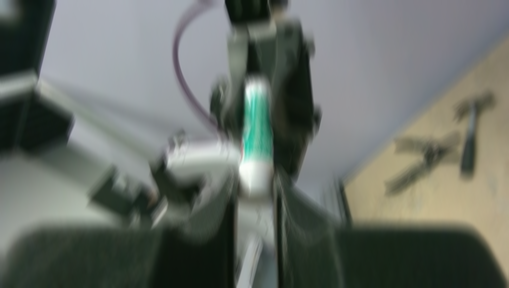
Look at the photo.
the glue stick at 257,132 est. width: 0.7 in.
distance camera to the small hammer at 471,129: 18.2 in.
